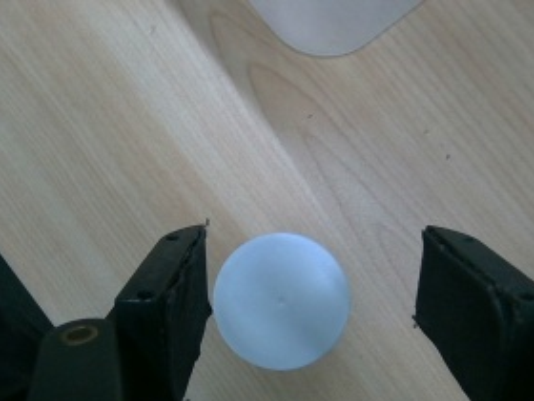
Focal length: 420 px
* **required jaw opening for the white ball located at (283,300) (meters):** 0.040
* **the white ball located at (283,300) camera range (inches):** 4.8
